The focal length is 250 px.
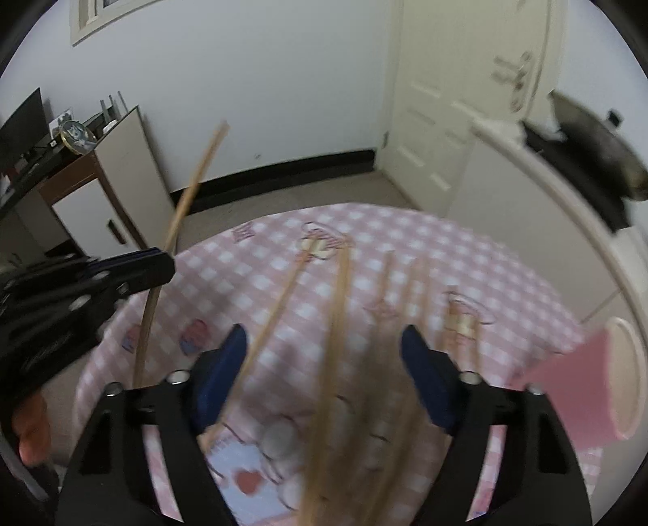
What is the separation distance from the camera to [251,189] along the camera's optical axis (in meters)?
1.429

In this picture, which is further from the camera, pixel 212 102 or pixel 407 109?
pixel 407 109

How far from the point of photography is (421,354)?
0.291ft

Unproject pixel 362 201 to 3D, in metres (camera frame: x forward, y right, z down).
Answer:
(1.372, 0.226, -0.355)

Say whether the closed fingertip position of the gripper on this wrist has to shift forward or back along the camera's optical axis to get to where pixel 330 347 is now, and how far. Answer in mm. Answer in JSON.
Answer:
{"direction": "forward", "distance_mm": 46}

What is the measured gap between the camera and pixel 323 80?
1088 millimetres

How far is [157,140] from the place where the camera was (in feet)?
3.298

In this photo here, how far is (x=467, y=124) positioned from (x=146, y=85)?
4.917 feet

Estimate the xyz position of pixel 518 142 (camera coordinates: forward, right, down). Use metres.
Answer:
(0.318, 0.364, -0.228)

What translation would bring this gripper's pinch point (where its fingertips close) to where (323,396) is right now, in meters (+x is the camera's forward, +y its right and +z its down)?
(0.024, 0.000, 0.053)

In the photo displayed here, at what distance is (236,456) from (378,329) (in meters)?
0.140

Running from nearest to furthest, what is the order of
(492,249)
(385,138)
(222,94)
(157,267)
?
1. (157,267)
2. (492,249)
3. (222,94)
4. (385,138)

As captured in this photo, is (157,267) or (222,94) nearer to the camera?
(157,267)

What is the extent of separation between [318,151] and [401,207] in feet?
2.009

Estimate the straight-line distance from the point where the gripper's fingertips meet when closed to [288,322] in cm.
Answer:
6.5

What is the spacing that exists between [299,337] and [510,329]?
0.624 feet

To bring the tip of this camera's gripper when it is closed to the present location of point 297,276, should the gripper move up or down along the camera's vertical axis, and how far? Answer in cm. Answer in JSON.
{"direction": "up", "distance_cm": 2.6}

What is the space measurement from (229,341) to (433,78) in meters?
1.295

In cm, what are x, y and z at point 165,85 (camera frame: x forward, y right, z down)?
(80.6, -76.6, -87.3)

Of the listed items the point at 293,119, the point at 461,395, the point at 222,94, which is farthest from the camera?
the point at 293,119

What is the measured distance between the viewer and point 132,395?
0.059m

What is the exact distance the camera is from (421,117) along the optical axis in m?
1.045

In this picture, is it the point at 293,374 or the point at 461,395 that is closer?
the point at 461,395

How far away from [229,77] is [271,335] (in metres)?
1.290

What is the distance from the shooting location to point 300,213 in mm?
263

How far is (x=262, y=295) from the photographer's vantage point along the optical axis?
0.202 meters

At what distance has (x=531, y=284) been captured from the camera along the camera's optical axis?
0.679 ft
